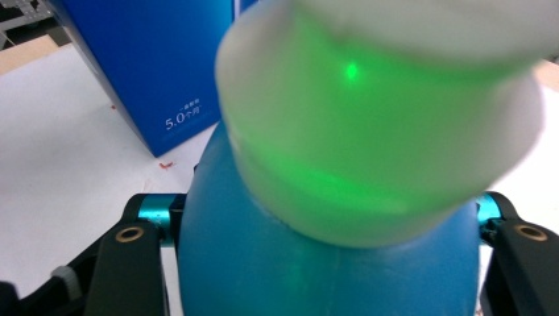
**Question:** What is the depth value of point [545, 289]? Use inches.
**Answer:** In this image, the depth of point [545, 289] is roughly 2.3 inches.

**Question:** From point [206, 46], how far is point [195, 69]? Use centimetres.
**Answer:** As the crow flies, point [206, 46] to point [195, 69] is 1.8 centimetres.

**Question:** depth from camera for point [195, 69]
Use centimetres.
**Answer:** From the viewpoint of this photo, point [195, 69] is 21.3 centimetres away.

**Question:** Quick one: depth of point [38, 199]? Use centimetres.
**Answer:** The range from the camera to point [38, 199] is 22.0 centimetres.

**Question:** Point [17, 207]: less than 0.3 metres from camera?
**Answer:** yes

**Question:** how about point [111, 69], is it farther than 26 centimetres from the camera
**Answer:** no

